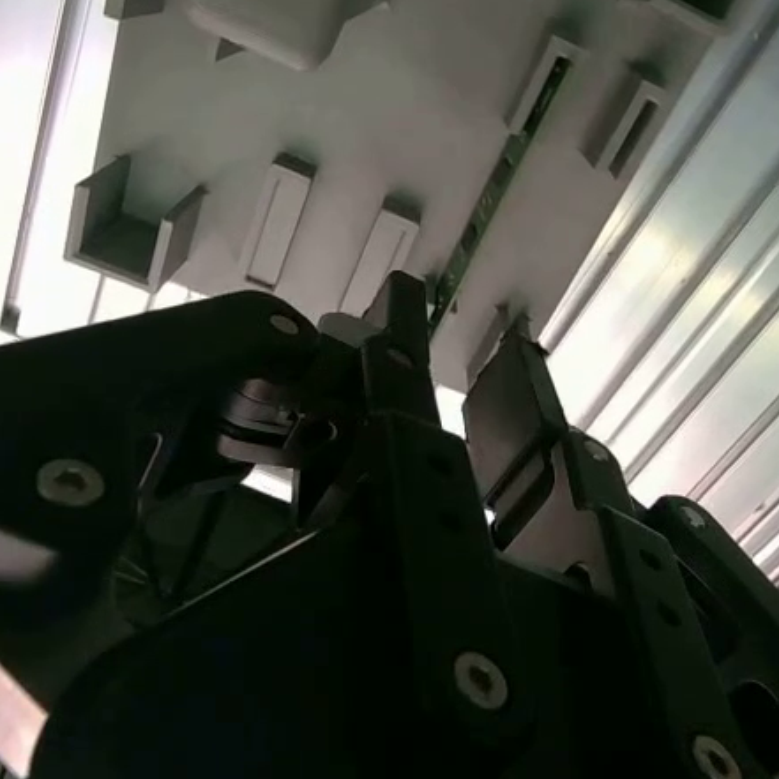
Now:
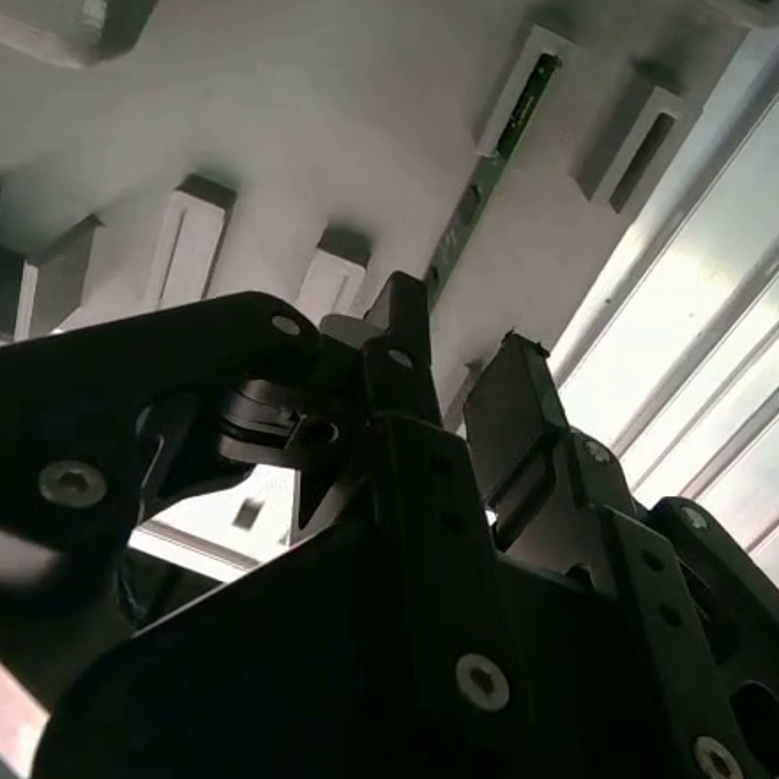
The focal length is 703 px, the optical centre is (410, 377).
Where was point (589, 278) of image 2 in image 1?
[593, 233]
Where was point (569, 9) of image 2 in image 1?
[578, 22]
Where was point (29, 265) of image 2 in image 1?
[165, 221]
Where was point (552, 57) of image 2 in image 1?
[565, 59]
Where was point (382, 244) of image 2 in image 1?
[430, 209]
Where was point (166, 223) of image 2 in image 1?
[265, 190]
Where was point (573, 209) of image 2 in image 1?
[580, 177]
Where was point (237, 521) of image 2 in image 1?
hidden
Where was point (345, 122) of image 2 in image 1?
[404, 110]
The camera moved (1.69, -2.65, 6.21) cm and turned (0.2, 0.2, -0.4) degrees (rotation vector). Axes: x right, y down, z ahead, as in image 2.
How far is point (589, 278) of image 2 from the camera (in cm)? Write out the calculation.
In image 1: (593, 233)
Lens distortion: small
Without the rotation = (593, 233) rotated by (-0.2, -0.2, 0.4) degrees = (591, 237)
Parallax in y = 237 - 278 = -41 px
Pixels from centre = 237 - 377 = -140 px
Depth = (focal length * move down - pixels from centre * move ahead) / parallax = (703 * (-2.65) - (-140) * 6.21) / (-41) = (-1862.95 - (-869.4)) / (-41) = -993.55 / (-41) = 24.2 cm
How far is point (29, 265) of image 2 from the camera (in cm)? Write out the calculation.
In image 1: (165, 221)
Lens distortion: small
Without the rotation = (165, 221) rotated by (-0.2, -0.2, 0.4) degrees = (164, 222)
Parallax in x = 164 - 29 = 135 px
Pixels from centre = 164 - 410 = -246 px
Depth = (focal length * move right - pixels from centre * move ahead) / parallax = (703 * 1.69 - (-246) * 6.21) / 135 = (1188.07 - (-1527.66)) / 135 = 2715.73 / 135 = 20.1 cm
